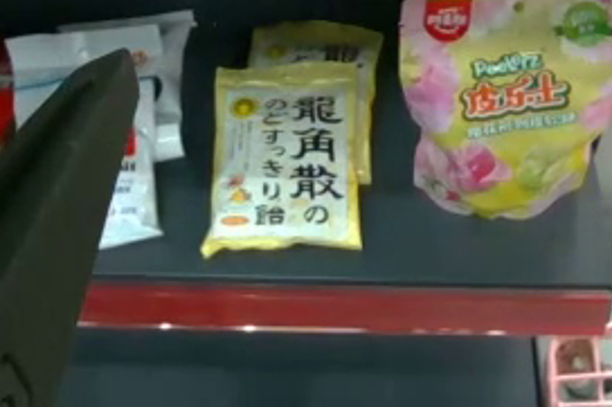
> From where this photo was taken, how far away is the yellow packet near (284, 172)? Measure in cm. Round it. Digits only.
63
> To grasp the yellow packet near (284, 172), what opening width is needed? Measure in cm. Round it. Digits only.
12
